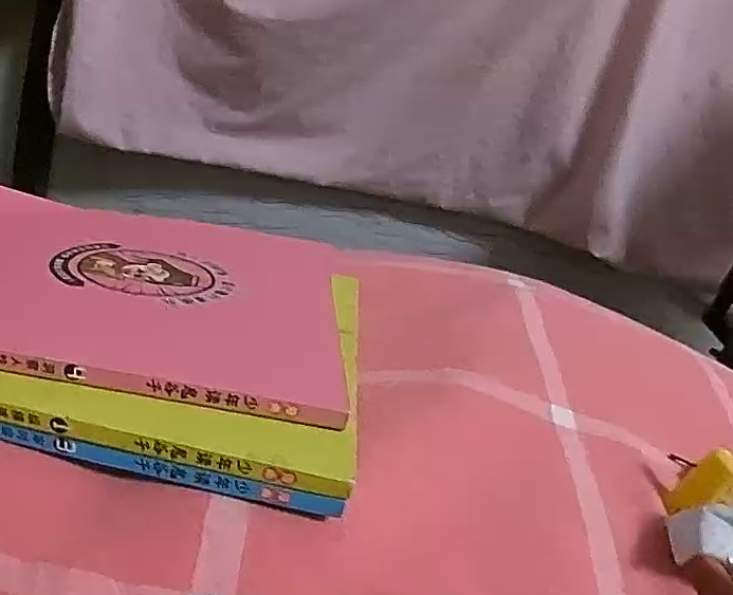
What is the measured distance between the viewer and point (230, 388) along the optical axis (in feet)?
0.500

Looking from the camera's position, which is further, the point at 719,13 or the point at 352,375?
the point at 719,13

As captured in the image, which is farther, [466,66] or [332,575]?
[466,66]

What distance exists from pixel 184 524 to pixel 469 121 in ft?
2.879

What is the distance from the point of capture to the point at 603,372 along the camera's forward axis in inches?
10.19

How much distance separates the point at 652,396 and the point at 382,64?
750 millimetres

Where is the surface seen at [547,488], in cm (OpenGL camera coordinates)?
(5.5, -5.6, -18.5)

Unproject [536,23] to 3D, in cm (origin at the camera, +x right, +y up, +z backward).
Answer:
(23.8, 40.4, -85.3)

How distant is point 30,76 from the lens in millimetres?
870

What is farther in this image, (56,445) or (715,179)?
(715,179)

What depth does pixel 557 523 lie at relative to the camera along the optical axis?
173 mm

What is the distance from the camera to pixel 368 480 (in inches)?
6.40

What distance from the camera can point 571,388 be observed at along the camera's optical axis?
0.239 meters

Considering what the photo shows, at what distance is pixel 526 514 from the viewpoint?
17.2cm

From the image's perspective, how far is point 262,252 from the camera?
0.834 ft

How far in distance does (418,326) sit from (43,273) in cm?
13.6

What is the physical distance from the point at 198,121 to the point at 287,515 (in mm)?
883

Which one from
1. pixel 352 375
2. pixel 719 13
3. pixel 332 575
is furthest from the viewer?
pixel 719 13

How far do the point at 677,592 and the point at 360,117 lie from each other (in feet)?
2.814

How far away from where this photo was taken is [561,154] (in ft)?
3.020

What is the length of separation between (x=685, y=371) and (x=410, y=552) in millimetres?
207

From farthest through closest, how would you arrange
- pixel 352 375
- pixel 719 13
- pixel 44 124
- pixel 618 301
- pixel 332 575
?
pixel 618 301 → pixel 44 124 → pixel 719 13 → pixel 352 375 → pixel 332 575

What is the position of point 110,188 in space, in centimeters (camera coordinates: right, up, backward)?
(-41.8, 19.9, -102.0)
